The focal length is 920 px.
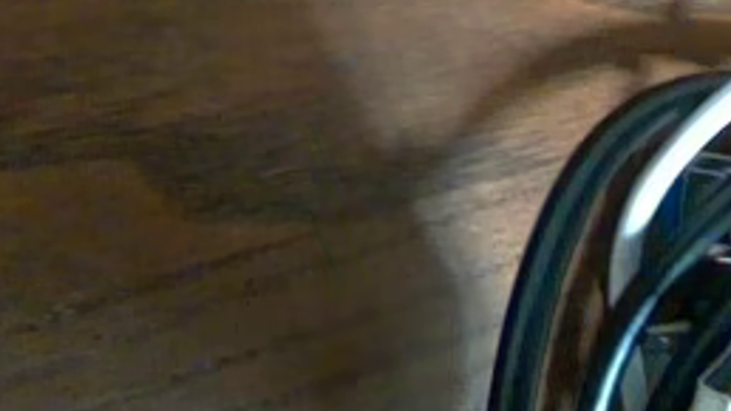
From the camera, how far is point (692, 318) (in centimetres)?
10.3

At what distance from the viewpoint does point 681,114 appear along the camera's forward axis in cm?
10.0

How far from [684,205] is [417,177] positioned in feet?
0.109

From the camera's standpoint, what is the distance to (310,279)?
0.092 m

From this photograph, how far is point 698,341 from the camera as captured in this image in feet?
0.328

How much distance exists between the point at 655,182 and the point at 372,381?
3.8cm

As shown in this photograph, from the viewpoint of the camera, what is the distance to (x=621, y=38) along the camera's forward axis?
0.097 metres

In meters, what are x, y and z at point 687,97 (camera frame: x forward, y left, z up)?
(0.099, -0.036, 0.012)

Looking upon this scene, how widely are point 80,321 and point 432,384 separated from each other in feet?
0.124

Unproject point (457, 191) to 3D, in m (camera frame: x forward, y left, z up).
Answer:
(0.095, -0.010, 0.001)

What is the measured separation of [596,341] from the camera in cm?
10.7

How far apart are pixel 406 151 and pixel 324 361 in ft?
0.077

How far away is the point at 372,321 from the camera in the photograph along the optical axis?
0.317ft

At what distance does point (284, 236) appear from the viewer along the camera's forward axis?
9.0cm

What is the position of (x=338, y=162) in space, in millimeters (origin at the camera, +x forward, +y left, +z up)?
(89, 2, 4)

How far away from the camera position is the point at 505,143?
9.6 centimetres

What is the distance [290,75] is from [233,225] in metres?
0.015
